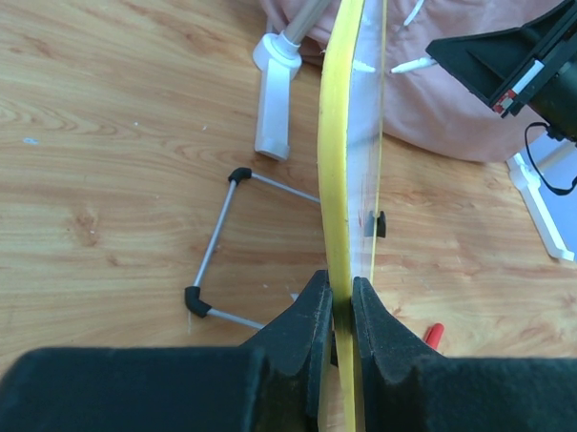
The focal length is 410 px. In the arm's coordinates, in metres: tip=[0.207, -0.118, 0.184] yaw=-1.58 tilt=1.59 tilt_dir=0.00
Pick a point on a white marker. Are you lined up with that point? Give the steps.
White marker: pixel (422, 62)
Spot straight below the gripper: (194, 413)
Gap right in the picture ≈ 0.089 m
Gap up in the picture ≈ 0.293 m
Picture right, in the arm's axes = (cos(yaw), sin(yaw)) = (cos(-1.58), sin(-1.58)) = (-0.009, -1.000)
Picture up, in the arm's axes = (-sin(yaw), cos(yaw)) = (1.000, -0.009)
Move = gap right · picture right + gap up · picture up = 0.089 · (-0.009, -1.000) + 0.293 · (1.000, -0.009) = (0.292, -0.092) m
Goal = tip + move = (0.207, -0.118) + (0.292, -0.092) = (0.499, -0.210) m
Distance to move = √(0.292² + (-0.092)²) = 0.306 m
Lined up (within 0.02 m)? 0.306 ≥ 0.02, so no
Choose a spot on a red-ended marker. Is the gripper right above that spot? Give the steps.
Red-ended marker: pixel (433, 333)
Spot straight below the gripper: (194, 413)
Gap right in the picture ≈ 0.217 m
Gap up in the picture ≈ 0.119 m
Picture right, in the arm's axes = (cos(yaw), sin(yaw)) = (cos(-1.58), sin(-1.58)) = (-0.009, -1.000)
Picture up, in the arm's axes = (-sin(yaw), cos(yaw)) = (1.000, -0.009)
Move = gap right · picture right + gap up · picture up = 0.217 · (-0.009, -1.000) + 0.119 · (1.000, -0.009) = (0.117, -0.218) m
Goal = tip + move = (0.207, -0.118) + (0.117, -0.218) = (0.324, -0.336) m
Distance to move = √(0.117² + (-0.218)²) = 0.247 m
Lined up (within 0.02 m)? 0.247 ≥ 0.02, so no
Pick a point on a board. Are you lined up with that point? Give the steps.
Board: pixel (358, 30)
Spot straight below the gripper: (194, 413)
Gap right in the picture ≈ -0.040 m (measured parallel to the ground, though from here the point appears right of the landing spot)
Gap up in the picture ≈ 0.021 m
Picture right, in the arm's axes = (cos(yaw), sin(yaw)) = (cos(-1.58), sin(-1.58)) = (-0.009, -1.000)
Picture up, in the arm's axes = (-sin(yaw), cos(yaw)) = (1.000, -0.009)
Move = gap right · picture right + gap up · picture up = -0.040 · (-0.009, -1.000) + 0.021 · (1.000, -0.009) = (0.021, 0.040) m
Goal = tip + move = (0.207, -0.118) + (0.021, 0.040) = (0.228, -0.078) m
Distance to move = √(0.021² + 0.040²) = 0.045 m
Lined up (within 0.02 m)? 0.045 ≥ 0.02, so no
